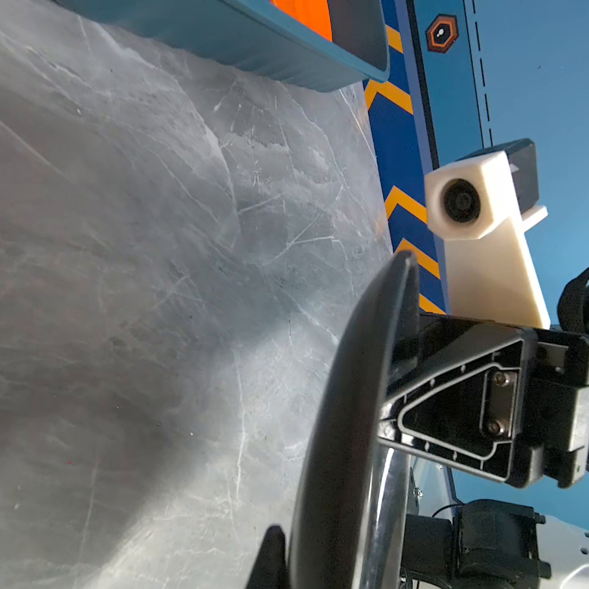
Query: How far ahead of your fingertips is the teal plastic bin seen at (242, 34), counting only the way the gripper faces? Reply in plain English.
Result: Looking down the gripper's axis, the fingertips are behind the teal plastic bin by 17.4 centimetres.
Query: To center the teal plastic bin on the gripper's axis, what sideways and vertical motion is required? Reply in plain English.
Result: Aiming the tool tip at the teal plastic bin without moving forward requires 2.7 centimetres to the left and 12.8 centimetres up.
